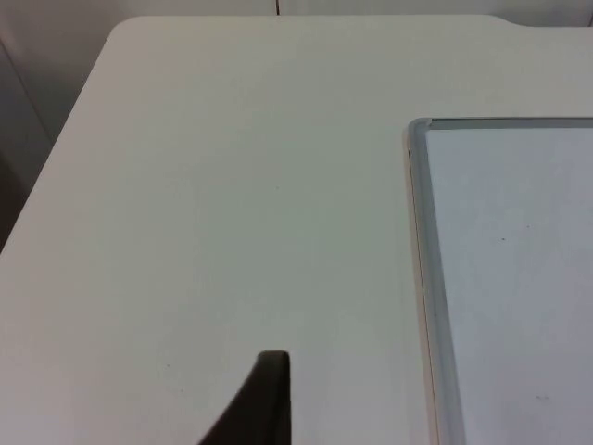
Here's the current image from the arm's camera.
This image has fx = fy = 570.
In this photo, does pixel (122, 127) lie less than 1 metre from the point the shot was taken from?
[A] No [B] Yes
[B]
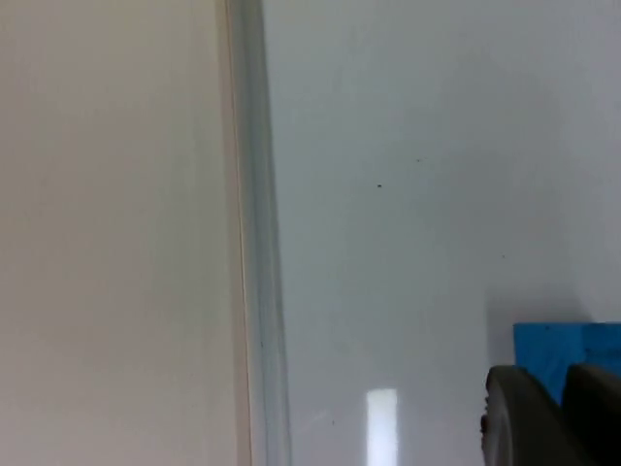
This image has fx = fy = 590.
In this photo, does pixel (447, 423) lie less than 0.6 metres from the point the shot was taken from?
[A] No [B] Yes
[B]
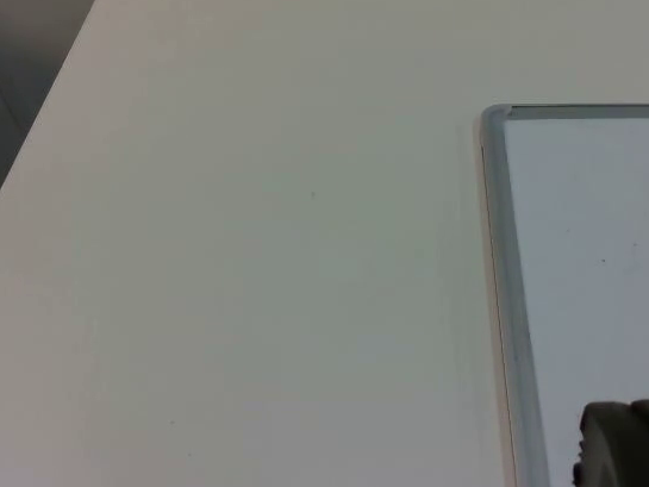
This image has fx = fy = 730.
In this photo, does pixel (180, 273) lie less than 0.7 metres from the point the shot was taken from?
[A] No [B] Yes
[B]
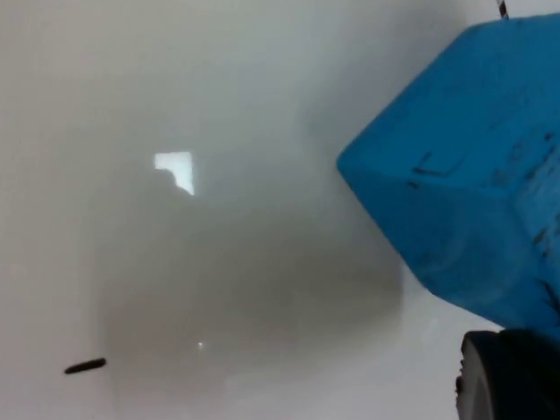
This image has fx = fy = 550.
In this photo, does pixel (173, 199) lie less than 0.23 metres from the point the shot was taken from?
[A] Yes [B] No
[A]
